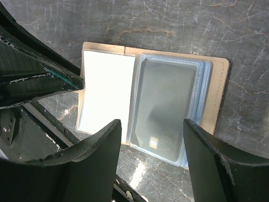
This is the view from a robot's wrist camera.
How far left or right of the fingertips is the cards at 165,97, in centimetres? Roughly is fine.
right: 1 cm
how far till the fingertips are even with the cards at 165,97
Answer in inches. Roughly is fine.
roughly 1 in
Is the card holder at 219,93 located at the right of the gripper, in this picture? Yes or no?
yes
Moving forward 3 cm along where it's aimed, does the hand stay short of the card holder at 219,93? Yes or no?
no
